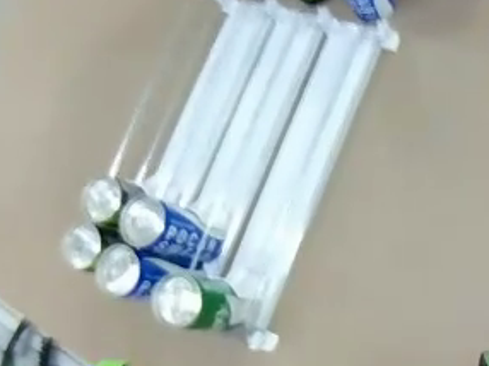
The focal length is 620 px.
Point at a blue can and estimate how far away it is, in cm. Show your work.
Position in the image: (166, 231)
Opposite edges: (160, 257), (180, 209)
Size in the image = √((180 - 160)² + (257 - 209)²) = 52 px
Physical size ≈ 5.1 cm
Depth = focal length · physical size / size in the image = 620 · 5.1 / 52 = 60.8 cm
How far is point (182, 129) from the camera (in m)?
0.754
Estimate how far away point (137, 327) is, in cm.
71.6
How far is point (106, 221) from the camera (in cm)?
61.8
